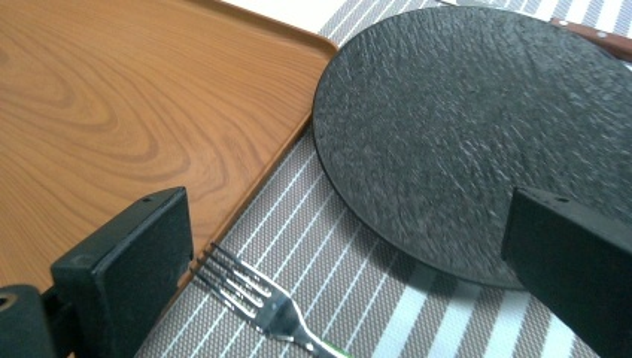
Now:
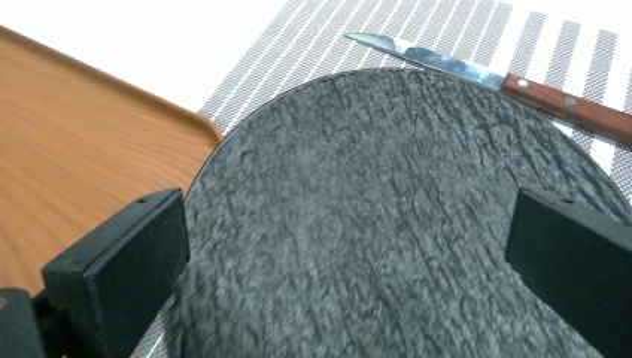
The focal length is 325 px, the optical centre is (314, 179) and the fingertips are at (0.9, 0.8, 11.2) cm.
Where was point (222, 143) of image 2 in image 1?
[337, 55]
